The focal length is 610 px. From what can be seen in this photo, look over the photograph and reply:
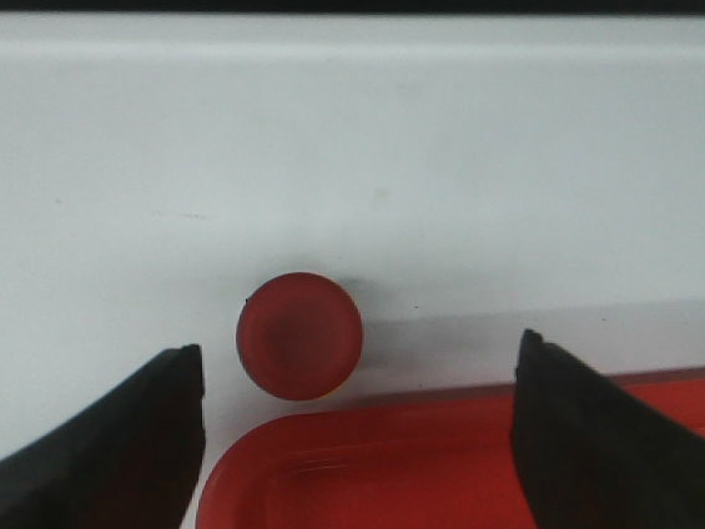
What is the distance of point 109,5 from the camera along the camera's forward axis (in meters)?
0.271

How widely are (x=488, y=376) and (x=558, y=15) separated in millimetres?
179

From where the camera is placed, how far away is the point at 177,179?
26.5 centimetres

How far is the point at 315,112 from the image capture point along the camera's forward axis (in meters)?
0.277

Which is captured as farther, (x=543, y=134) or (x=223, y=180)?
(x=543, y=134)

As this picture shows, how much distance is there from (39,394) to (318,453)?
114 millimetres

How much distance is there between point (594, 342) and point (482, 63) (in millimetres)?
140

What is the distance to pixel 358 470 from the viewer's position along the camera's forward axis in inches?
10.08

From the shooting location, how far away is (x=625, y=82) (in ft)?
0.980

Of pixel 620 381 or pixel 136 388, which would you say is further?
pixel 620 381

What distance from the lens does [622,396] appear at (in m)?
0.091

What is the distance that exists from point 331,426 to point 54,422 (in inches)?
4.38

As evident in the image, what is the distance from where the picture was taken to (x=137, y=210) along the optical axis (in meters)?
0.261

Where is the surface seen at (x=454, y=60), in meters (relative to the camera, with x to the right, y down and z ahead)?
(0.049, -0.097, 0.289)

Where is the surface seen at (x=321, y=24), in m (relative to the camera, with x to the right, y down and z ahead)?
(-0.015, -0.112, 0.283)

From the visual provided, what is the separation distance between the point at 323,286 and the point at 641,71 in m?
0.213

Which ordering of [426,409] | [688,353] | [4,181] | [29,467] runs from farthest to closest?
[688,353], [4,181], [426,409], [29,467]

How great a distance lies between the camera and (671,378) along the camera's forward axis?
0.275 m

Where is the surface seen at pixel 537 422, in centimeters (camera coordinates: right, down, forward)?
(3.1, 2.7, 10.4)

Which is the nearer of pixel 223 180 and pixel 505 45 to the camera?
pixel 223 180

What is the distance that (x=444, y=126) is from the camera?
0.284 m

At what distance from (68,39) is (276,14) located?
91mm

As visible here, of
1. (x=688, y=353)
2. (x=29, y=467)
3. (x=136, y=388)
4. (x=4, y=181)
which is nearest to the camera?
(x=29, y=467)
